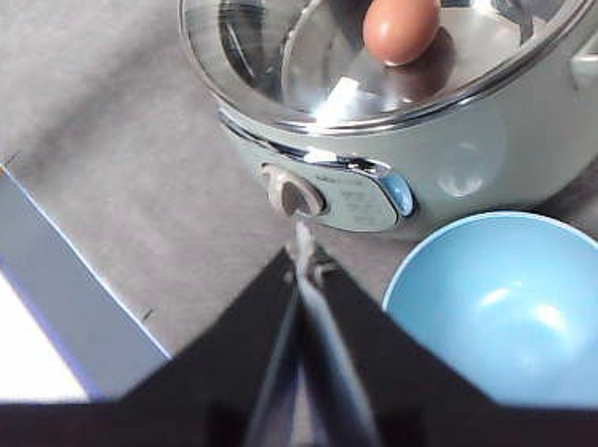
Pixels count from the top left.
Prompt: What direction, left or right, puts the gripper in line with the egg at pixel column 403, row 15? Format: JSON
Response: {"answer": "right"}

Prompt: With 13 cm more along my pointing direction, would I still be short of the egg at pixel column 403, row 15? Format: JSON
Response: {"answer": true}

